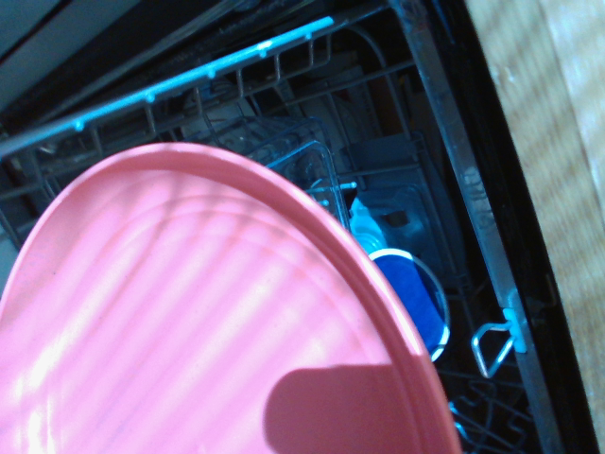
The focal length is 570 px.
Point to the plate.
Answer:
(189, 312)

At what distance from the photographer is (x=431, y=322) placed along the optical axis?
392 millimetres

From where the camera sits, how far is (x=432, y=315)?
393 mm

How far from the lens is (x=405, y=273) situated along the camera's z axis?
397 mm
